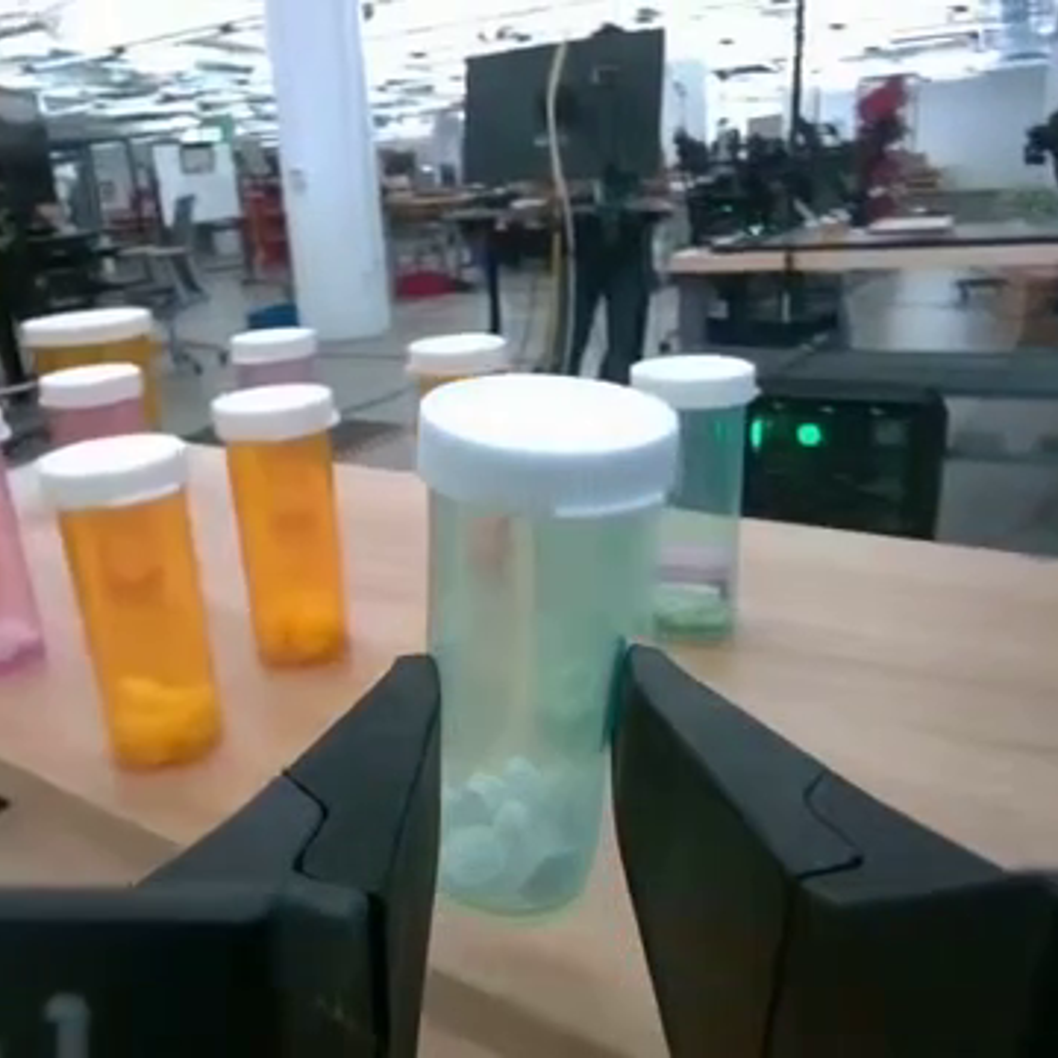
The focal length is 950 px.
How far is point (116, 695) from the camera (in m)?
0.19
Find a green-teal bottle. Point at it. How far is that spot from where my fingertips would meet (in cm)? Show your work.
Where the fingertips would meet: at (520, 696), depth ≈ 10.9 cm
Green-teal bottle: at (539, 636), depth ≈ 10.0 cm
Ahead = object depth − fingertip depth = 10.0 − 10.9 = -0.9 cm
Right of the fingertips ≈ 0.1 cm
Down from the fingertips ≈ -0.8 cm
Distance = √(ahead² + right² + down²) = √((-0.9)² + 0.1² + (-0.8)²) = 1.2 cm
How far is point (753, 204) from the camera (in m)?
3.11
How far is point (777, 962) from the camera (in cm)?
6.3
